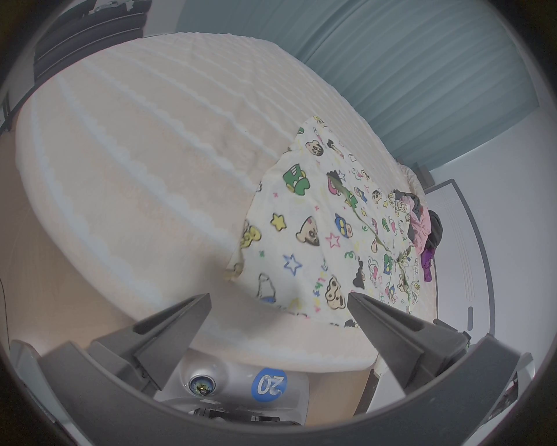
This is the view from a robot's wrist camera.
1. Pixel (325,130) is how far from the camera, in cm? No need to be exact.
36 cm
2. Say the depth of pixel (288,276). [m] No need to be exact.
0.16 m
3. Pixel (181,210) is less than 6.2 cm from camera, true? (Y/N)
N
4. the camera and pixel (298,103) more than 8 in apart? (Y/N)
Y
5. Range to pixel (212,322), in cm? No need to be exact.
11 cm
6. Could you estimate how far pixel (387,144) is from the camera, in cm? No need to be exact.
121 cm
